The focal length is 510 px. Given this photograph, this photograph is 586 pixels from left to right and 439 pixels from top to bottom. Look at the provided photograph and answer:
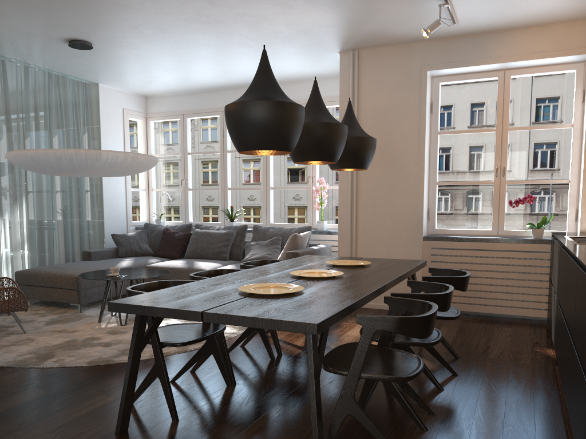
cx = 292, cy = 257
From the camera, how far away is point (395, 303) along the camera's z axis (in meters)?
2.61

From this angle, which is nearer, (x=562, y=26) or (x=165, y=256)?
(x=562, y=26)

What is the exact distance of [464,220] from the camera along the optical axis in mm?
53443

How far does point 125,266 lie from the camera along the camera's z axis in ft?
19.5

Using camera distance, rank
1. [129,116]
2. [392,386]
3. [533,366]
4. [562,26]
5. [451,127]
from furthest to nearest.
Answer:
[451,127]
[129,116]
[562,26]
[533,366]
[392,386]

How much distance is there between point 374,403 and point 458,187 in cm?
5416

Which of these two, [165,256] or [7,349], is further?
[165,256]

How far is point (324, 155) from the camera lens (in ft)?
10.2

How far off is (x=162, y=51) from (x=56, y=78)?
173 cm

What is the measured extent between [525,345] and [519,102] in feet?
175

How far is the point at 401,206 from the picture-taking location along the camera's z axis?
5367 millimetres

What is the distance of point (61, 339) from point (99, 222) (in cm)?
307

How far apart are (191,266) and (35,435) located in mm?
3532

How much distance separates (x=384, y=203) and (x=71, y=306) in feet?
12.0

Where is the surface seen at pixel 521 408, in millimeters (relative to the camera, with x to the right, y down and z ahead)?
(1287, 852, 2856)

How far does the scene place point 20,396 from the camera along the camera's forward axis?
3.03 metres

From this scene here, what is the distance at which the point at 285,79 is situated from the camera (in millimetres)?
6691

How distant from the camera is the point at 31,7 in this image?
423cm

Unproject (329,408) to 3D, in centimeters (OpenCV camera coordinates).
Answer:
(20, 85, 285)

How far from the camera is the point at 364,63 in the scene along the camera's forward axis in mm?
5382

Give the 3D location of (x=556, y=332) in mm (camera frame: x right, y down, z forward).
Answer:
(1894, 539, 3638)

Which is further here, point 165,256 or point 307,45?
point 165,256

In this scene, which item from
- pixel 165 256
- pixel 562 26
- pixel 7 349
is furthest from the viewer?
pixel 165 256
